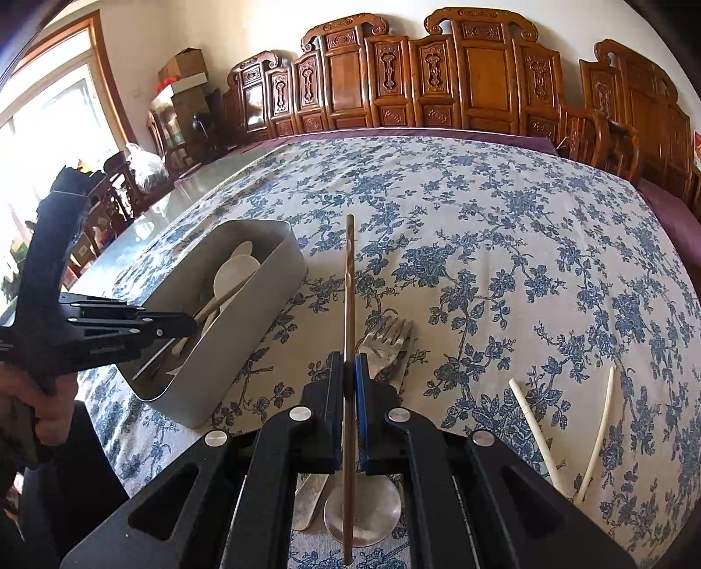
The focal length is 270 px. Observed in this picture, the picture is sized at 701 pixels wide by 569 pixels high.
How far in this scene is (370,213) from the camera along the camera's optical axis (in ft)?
1.098

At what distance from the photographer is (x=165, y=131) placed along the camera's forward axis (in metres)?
1.354

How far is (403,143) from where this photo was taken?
534mm

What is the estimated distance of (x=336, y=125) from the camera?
48.96 inches

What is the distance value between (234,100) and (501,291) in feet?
6.848

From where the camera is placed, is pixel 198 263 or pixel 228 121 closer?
pixel 198 263

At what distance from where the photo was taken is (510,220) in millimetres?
272

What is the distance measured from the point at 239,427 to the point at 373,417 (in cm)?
14.3

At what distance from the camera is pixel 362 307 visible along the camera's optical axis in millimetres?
231

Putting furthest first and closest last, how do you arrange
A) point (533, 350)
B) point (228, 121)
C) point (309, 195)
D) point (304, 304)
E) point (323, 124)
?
point (228, 121), point (323, 124), point (309, 195), point (304, 304), point (533, 350)

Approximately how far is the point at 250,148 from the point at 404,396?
170.4 cm

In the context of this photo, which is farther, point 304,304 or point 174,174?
point 174,174

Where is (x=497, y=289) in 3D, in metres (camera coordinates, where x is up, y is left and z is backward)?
(0.006, -0.132, -0.214)

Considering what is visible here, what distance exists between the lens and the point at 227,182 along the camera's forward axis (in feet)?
1.944

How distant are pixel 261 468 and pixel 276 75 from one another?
1.850m

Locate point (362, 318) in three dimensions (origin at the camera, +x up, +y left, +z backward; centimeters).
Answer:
(-1.9, -1.1, -22.3)

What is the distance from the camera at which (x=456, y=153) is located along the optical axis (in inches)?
17.63

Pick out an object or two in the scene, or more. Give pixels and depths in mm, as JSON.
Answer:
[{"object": "tray", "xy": [246, 320], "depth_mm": 205}, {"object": "steel fork", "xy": [388, 339], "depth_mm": 201}, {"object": "floral tablecloth", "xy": [482, 219], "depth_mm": 285}]
